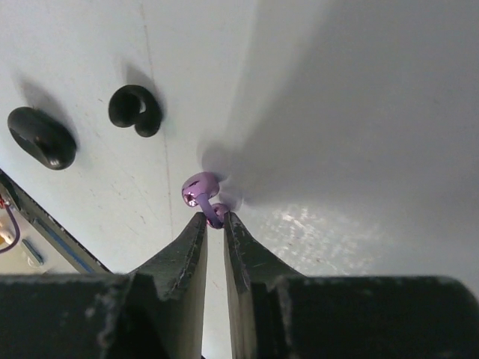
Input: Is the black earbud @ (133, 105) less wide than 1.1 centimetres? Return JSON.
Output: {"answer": false}
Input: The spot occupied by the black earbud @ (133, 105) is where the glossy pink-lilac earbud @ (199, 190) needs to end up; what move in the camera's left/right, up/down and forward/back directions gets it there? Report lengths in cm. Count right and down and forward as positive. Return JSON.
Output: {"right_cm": -3.0, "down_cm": -4.0, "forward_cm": -0.3}
